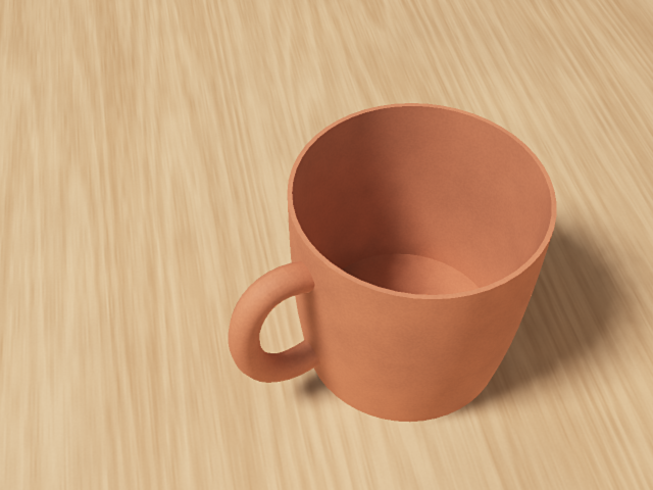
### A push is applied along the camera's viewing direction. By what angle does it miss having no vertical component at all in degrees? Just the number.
50

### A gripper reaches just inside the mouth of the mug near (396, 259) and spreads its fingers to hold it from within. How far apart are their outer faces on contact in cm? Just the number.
8.0

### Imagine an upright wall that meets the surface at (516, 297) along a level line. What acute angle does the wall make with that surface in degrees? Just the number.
1

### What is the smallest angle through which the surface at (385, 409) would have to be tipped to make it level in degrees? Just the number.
82

